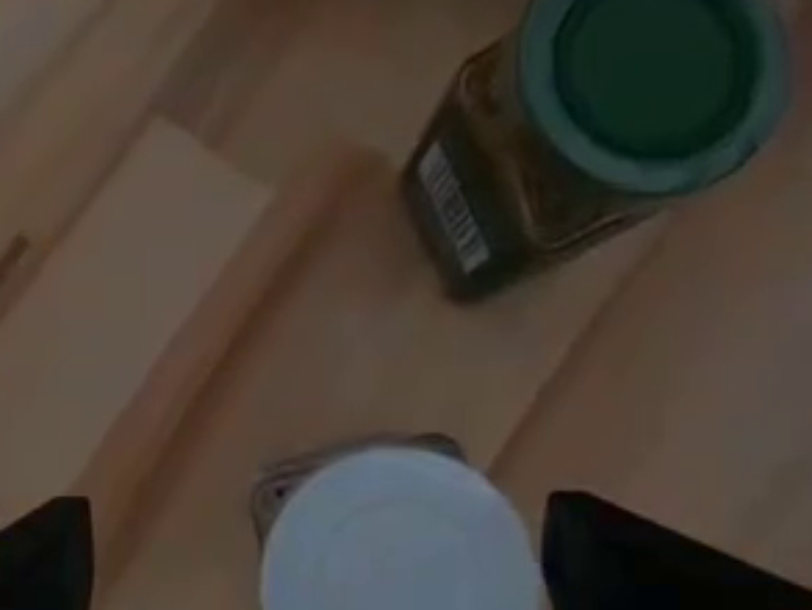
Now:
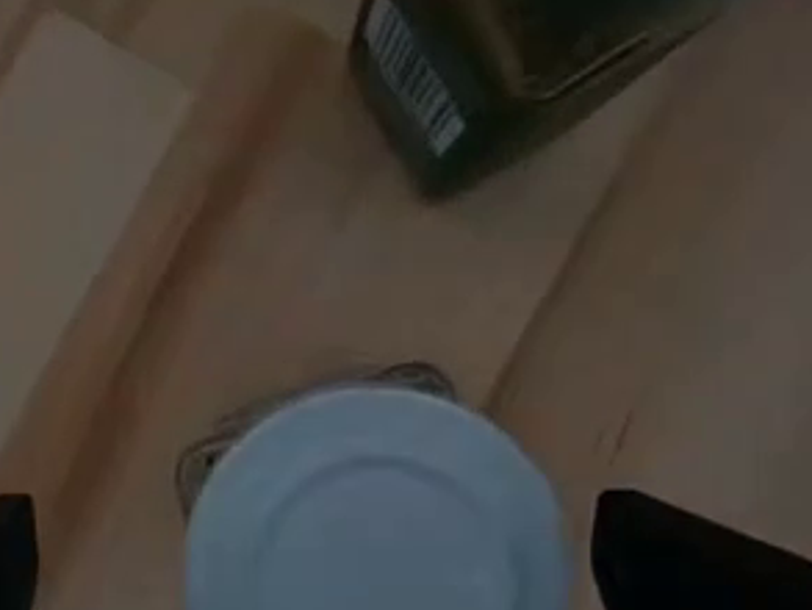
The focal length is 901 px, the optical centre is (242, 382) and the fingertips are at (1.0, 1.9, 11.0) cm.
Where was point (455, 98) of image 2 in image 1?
[483, 234]
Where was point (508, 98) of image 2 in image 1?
[525, 240]
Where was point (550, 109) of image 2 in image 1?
[556, 254]
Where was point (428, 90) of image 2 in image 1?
[463, 223]
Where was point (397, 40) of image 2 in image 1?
[444, 182]
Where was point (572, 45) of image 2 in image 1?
[575, 211]
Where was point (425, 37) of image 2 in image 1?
[466, 187]
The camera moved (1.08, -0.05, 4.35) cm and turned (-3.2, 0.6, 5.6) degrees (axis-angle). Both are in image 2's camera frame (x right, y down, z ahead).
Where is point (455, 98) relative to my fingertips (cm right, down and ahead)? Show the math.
In image 1: (483, 234)
Lens distortion: small
Corrected for the turn = (483, 234) rotated by (3.2, -0.6, -5.6) degrees = (457, 160)
Shift in y = 160 - 98 = 62 px
Pixels from centre = 160 - 382 = -222 px
Depth = (focal length × move down - pixels from centre × move ahead) / shift = (901 × (-0.05) - (-222) × 4.35) / 62 = (-45.05 - (-965.7)) / 62 = 920.65 / 62 = 14.8 cm
Right of the camera = (x - centre x) × depth / focal length = (455 - 242) × 14.8 / 901 = 3.5 cm
Down from the camera = (y - centre y) × depth / focal length = (98 - 382) × 14.8 / 901 = -4.7 cm
Offset = (right, down, depth) - fingertips = (3.5, -4.7, 14.8) - (1.0, 1.9, 11.0) = (2.5, -6.6, 3.8) cm
Would closing now pinch that exact spot? no
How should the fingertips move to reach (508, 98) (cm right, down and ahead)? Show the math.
In image 1: (525, 240)
Lens distortion: small
Corrected for the turn = (525, 240) rotated by (3.2, -0.6, -5.6) degrees = (500, 162)
Shift in y = 162 - 98 = 64 px
Pixels from centre = 162 - 382 = -220 px
Depth = (focal length × move down - pixels from centre × move ahead) / shift = (901 × (-0.05) - (-220) × 4.35) / 64 = (-45.05 - (-957)) / 64 = 911.95 / 64 = 14.2 cm
Right of the camera = (x - centre x) × depth / focal length = (508 - 242) × 14.2 / 901 = 4.2 cm
Down from the camera = (y - centre y) × depth / focal length = (98 - 382) × 14.2 / 901 = -4.5 cm
Offset = (right, down, depth) - fingertips = (4.2, -4.5, 14.2) - (1.0, 1.9, 11.0) = (3.2, -6.4, 3.2) cm
Would closing now pinch that exact spot? no
